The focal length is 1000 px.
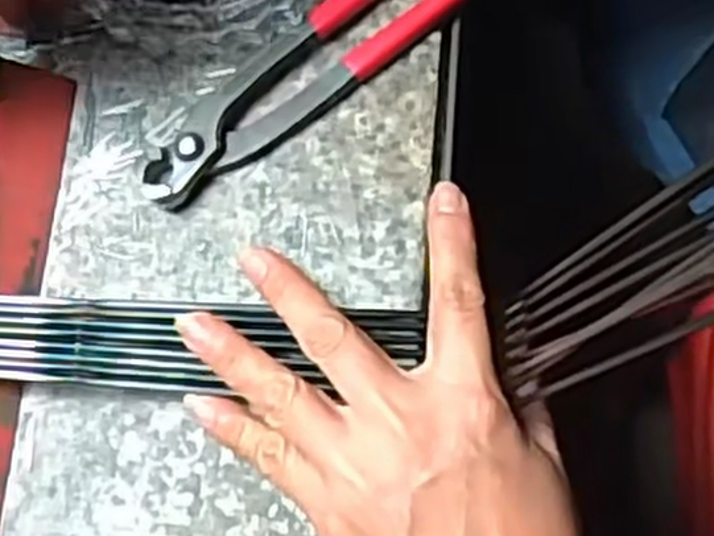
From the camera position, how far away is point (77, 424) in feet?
1.25

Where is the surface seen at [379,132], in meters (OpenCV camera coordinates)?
(0.008, -0.055, 0.398)

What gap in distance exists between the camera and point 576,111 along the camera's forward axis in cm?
78.7

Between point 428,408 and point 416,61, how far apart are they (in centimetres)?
14.8

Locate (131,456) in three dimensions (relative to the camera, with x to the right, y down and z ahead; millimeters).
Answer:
(-85, 68, 376)

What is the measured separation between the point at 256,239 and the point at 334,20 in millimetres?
95

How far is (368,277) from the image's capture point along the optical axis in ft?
1.25

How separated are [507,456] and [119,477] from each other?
0.470ft

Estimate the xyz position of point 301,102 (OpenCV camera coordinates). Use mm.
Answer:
(-24, -68, 399)

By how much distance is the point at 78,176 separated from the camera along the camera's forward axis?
411 mm

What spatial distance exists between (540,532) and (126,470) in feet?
0.49

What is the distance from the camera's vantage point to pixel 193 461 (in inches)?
14.65

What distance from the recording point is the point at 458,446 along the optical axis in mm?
326

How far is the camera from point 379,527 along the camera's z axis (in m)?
0.33

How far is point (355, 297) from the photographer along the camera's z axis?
0.38 m

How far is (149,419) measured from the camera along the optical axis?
0.38m
